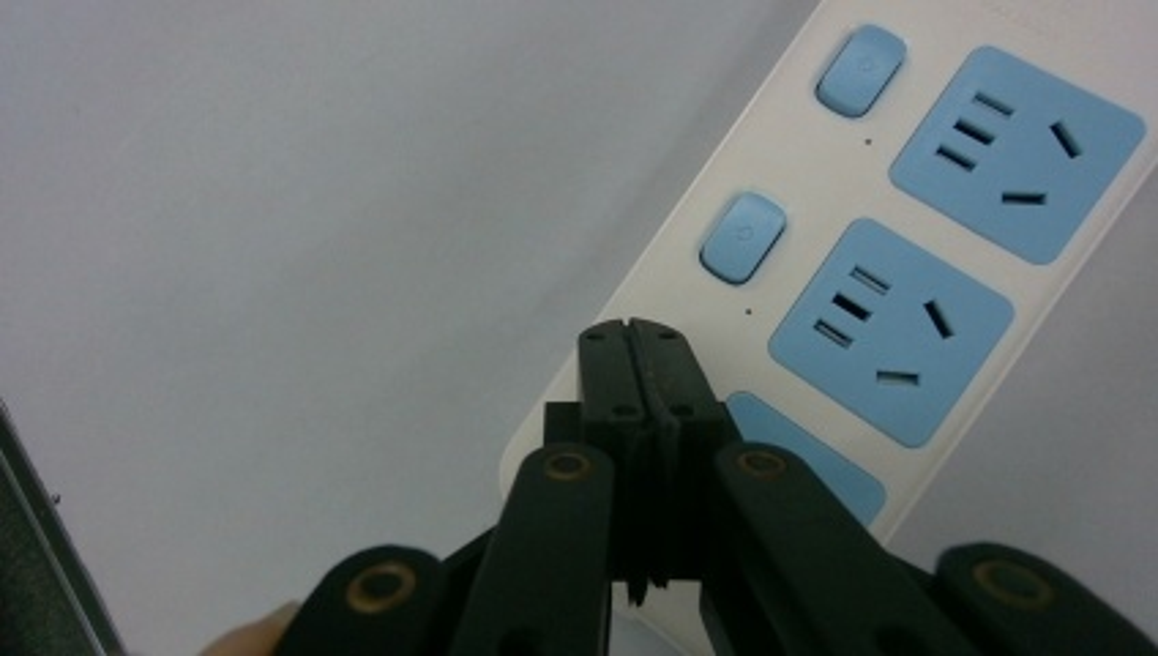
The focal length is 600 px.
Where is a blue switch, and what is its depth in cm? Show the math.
Location: (744, 239)
Edge pixels: (716, 275), (766, 200)
Apparent size = √((766 − 716)² + (275 − 200)²) = 90 px
Actual size ≈ 1.8 cm
Depth = focal length × actual size ÷ apparent size = 600 × 1.8 ÷ 90 = 12.0 cm
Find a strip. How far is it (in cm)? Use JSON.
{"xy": [932, 222], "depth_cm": 11.7}
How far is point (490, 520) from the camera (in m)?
0.156
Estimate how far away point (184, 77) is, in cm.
19.2
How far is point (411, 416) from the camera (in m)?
0.164
